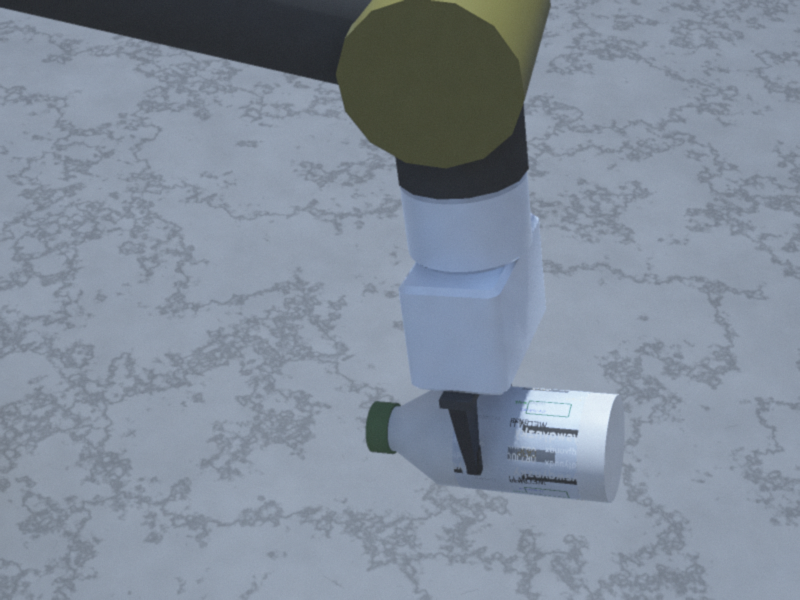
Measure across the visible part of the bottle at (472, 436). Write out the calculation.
Physical size ≈ 14.6 cm
Endpoints: (366, 428), (623, 449)
Size in pixels = √((623 − 366)² + (449 − 428)²) = 258 px
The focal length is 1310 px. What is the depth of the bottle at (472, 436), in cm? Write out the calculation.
Distance from the camera = focal length × physical size ÷ size in pixels = 1310 × 14.6 ÷ 258 = 74.1 cm
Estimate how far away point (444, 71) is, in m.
0.59
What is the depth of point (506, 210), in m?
0.65
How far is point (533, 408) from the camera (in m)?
0.71
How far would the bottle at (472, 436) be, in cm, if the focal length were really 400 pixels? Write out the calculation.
Distance from the camera = focal length × physical size ÷ size in pixels = 400 × 14.6 ÷ 258 = 22.6 cm
